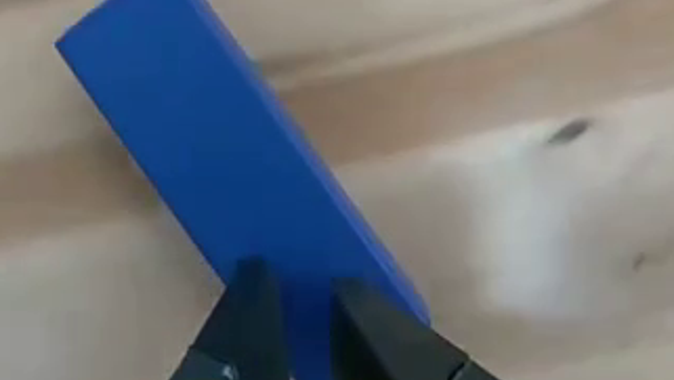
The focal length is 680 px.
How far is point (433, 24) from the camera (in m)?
0.117
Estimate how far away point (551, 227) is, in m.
0.117
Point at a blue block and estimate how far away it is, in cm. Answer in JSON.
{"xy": [175, 87], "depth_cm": 10.4}
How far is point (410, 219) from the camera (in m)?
0.120
